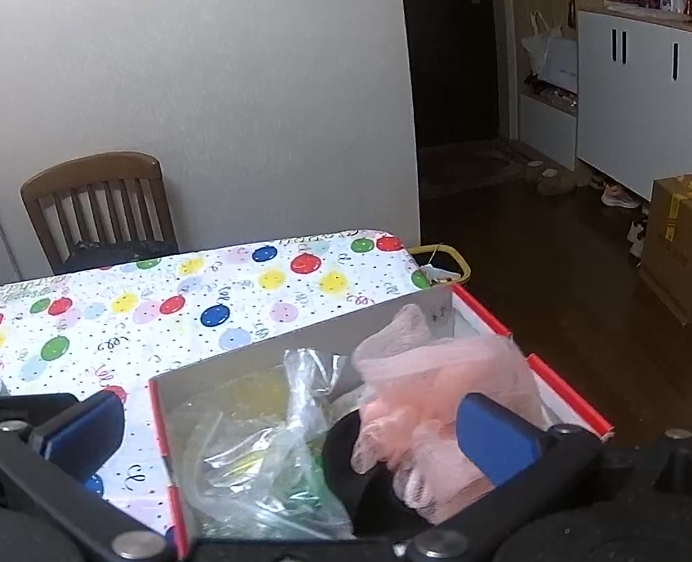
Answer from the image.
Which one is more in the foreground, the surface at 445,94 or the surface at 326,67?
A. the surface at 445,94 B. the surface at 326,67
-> B
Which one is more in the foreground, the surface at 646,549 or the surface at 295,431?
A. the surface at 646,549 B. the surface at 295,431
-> A
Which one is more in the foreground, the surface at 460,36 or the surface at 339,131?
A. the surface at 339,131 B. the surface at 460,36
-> A
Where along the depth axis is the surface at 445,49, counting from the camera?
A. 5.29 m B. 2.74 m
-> B
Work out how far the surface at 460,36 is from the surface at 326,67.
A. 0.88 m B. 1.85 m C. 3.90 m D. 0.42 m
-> B
